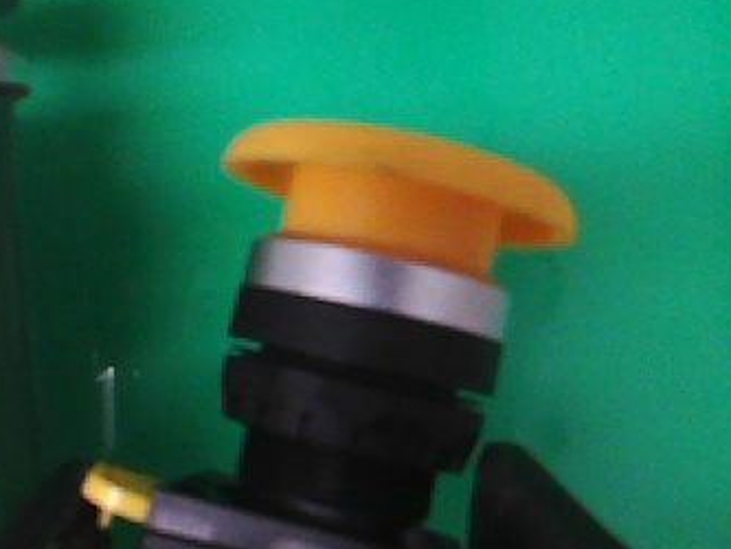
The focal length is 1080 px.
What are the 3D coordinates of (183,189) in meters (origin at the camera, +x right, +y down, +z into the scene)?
(-0.033, -0.015, 0.192)

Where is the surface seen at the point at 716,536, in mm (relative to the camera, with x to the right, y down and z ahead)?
(63, 47, 203)

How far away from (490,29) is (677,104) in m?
0.038

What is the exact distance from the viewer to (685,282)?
0.205 metres

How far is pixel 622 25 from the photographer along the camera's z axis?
208 mm

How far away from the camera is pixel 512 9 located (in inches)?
8.07

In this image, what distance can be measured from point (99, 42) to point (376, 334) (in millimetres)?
109

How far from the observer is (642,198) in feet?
0.673

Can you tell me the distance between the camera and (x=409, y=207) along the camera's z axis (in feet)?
0.367

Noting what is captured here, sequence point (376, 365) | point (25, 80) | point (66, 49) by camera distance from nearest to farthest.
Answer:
point (376, 365)
point (25, 80)
point (66, 49)

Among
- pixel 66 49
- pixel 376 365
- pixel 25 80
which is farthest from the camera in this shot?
pixel 66 49

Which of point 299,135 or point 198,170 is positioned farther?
point 198,170

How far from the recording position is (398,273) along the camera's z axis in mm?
107

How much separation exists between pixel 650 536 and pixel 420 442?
4.31 inches

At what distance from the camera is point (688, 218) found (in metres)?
0.206

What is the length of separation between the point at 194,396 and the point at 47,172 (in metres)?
0.048

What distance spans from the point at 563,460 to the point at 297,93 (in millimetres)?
82

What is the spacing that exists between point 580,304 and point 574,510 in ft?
0.331

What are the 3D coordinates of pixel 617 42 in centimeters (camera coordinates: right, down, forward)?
(4.7, -4.4, 20.7)

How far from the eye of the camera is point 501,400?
0.651 feet

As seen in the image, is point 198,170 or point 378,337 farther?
point 198,170

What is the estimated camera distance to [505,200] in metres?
0.114

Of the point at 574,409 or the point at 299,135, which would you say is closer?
the point at 299,135
